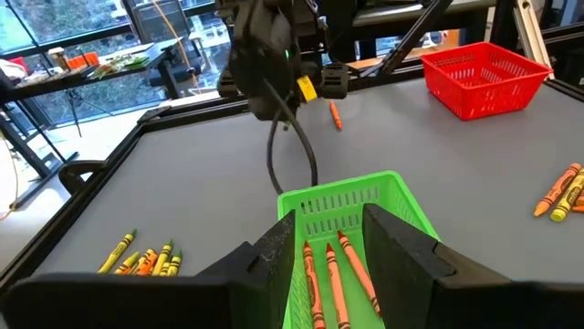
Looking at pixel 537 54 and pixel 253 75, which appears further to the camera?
pixel 537 54

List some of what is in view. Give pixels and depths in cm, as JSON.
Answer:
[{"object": "tray", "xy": [351, 196], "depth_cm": 27.5}]

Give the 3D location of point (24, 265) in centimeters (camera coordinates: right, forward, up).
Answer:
(-31.0, 33.5, -11.2)

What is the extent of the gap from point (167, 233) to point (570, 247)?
395mm

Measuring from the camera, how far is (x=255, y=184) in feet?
1.30

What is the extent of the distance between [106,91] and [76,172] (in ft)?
10.74

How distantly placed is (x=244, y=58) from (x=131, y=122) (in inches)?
130.61

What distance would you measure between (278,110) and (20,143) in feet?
9.14

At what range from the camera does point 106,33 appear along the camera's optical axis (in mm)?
2912

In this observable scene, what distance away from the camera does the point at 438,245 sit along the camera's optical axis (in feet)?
0.23

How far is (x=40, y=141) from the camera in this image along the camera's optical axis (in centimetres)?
269.7

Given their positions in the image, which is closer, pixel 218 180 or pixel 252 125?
pixel 218 180

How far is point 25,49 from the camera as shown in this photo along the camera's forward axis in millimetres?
2843

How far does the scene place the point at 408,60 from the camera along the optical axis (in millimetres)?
590

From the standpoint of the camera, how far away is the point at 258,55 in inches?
10.48

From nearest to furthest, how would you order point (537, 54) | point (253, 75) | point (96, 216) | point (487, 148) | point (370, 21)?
point (253, 75) → point (487, 148) → point (96, 216) → point (537, 54) → point (370, 21)

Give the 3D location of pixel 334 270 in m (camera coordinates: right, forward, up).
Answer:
(0.034, 0.253, -0.088)

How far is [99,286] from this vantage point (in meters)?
0.04
